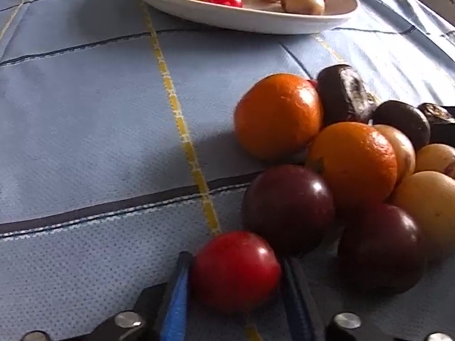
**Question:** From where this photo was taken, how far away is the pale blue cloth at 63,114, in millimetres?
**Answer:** roughly 173 millimetres

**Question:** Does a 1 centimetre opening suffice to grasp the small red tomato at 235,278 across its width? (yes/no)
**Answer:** no

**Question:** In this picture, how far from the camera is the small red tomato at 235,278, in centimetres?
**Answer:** roughly 10.2 centimetres

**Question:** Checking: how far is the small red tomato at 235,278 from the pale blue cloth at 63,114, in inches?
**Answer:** roughly 5.9 inches

